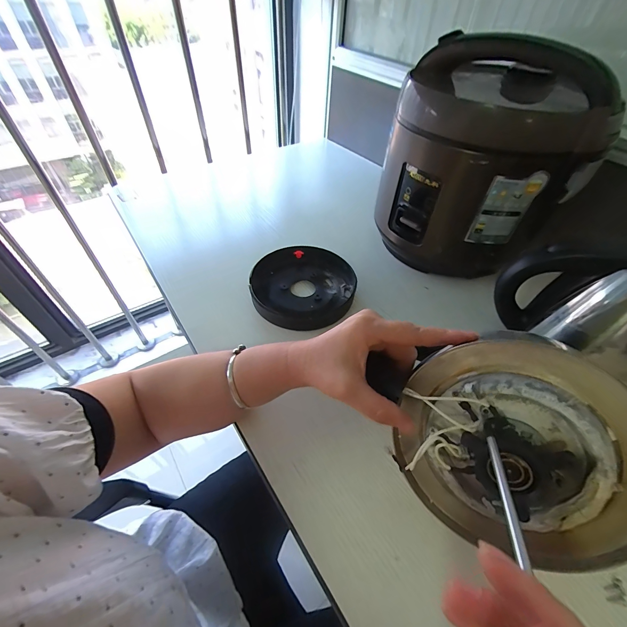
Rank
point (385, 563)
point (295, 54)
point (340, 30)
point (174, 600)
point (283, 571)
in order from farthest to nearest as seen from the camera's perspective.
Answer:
point (295, 54), point (340, 30), point (283, 571), point (385, 563), point (174, 600)

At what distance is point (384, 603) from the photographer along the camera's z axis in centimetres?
24.1

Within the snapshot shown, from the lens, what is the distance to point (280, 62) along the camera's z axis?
31.80 inches

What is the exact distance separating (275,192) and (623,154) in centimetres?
87.2

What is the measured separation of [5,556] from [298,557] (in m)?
0.45

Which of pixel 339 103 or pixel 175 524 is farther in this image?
pixel 339 103

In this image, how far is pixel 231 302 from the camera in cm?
120.4

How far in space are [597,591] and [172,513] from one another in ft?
1.58

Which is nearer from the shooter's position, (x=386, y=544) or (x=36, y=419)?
(x=36, y=419)

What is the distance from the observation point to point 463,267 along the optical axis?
0.47 m

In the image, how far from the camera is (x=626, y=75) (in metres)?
0.53

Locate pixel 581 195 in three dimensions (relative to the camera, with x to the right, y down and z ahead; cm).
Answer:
(39.2, -17.3, 45.0)

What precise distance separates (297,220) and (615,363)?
1004mm

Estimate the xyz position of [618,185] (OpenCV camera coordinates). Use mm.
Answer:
(426, -179, 429)

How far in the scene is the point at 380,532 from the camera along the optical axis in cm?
27.4

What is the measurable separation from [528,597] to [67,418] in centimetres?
30.9

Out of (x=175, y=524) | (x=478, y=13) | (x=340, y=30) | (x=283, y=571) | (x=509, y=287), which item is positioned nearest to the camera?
(x=509, y=287)

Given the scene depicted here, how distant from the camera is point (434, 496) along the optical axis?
9.63 inches

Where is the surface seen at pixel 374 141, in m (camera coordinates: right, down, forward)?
(0.171, -0.487, 0.870)

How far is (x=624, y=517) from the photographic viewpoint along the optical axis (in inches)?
7.28

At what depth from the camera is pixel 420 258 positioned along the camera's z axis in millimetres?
495

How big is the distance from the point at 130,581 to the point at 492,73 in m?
0.69

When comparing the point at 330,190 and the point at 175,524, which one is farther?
the point at 330,190
